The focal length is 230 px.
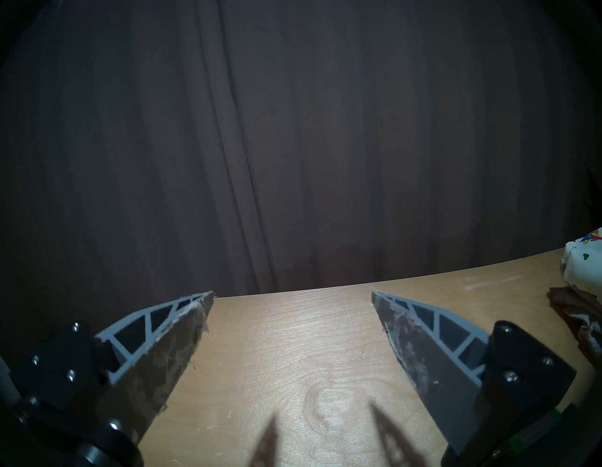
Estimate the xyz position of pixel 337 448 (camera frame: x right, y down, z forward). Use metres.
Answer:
(0.031, 0.177, 0.162)

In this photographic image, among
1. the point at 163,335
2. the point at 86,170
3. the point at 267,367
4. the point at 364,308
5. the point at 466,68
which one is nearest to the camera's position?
the point at 163,335

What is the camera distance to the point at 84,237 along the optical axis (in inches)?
33.02

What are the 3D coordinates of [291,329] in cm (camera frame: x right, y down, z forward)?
(-1.2, 12.6, 29.7)

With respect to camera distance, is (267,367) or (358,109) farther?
(358,109)

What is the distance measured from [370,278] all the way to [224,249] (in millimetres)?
598

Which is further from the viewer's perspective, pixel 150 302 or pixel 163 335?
pixel 150 302

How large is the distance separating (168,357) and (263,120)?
763 mm

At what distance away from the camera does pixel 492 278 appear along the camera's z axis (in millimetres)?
315

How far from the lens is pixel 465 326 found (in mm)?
68

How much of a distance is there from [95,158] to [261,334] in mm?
934

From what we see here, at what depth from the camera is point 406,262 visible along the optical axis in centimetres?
90.0

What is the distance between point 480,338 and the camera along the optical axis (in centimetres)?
6.1

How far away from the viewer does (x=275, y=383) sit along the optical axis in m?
0.228

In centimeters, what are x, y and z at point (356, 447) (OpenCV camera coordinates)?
(4.6, 17.6, 16.1)

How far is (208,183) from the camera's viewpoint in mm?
777

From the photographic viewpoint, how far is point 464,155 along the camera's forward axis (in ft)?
2.402

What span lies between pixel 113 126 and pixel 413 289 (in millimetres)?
1016

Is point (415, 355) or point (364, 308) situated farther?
point (364, 308)

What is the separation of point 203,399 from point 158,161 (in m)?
0.785

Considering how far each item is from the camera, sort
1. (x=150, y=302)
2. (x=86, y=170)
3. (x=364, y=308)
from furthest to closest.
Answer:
1. (x=150, y=302)
2. (x=86, y=170)
3. (x=364, y=308)

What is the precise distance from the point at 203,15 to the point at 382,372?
986 mm

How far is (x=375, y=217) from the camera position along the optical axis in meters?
0.829
